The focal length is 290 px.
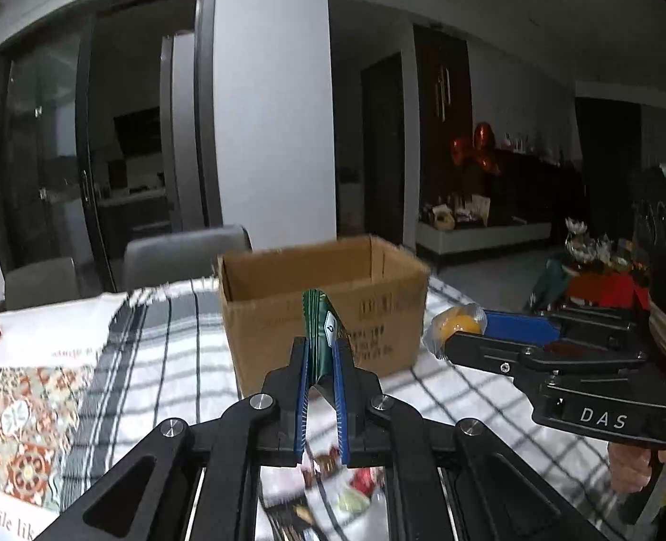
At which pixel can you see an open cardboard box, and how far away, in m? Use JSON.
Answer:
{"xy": [276, 337], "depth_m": 0.281}

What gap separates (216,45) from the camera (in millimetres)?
1005

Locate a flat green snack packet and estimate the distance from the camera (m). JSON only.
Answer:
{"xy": [319, 329], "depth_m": 0.129}

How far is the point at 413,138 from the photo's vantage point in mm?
2452

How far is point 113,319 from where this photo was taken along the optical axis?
0.49 metres

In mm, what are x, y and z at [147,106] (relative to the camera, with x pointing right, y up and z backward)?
(-2120, 1923, -2482)

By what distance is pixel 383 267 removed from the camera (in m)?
0.43

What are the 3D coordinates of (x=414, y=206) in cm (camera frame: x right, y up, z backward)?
(77.7, 61.2, -266.9)

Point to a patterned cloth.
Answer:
(15, 424)

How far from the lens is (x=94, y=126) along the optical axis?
230.1 centimetres

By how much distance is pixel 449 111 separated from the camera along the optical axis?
2281mm

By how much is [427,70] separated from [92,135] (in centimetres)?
377.4

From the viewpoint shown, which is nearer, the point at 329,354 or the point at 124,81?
the point at 329,354

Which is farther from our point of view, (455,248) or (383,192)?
(383,192)

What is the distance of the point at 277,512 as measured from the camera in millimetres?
190

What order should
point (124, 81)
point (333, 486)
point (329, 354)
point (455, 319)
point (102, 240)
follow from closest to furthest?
point (329, 354)
point (455, 319)
point (333, 486)
point (102, 240)
point (124, 81)

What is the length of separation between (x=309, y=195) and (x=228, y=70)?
77.0 cm

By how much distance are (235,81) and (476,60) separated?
8.408ft

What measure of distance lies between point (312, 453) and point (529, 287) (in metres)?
2.51

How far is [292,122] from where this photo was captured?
4.219 ft
